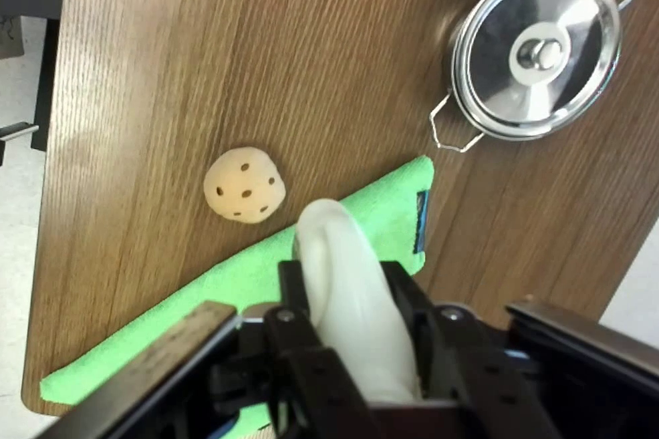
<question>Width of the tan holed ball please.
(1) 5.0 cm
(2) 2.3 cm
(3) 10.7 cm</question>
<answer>(1)</answer>
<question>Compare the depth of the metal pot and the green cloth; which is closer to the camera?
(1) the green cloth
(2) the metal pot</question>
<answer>(2)</answer>
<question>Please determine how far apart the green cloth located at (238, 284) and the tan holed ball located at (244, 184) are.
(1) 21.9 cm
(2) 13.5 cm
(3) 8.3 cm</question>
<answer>(3)</answer>
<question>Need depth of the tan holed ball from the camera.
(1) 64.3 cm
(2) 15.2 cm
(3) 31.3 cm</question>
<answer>(3)</answer>
